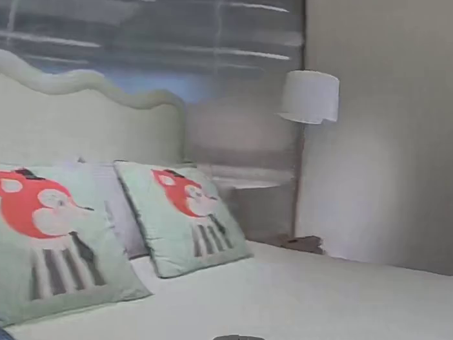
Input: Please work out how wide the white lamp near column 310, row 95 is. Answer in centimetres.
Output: 35.4
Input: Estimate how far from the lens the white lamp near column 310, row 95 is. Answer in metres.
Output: 2.217
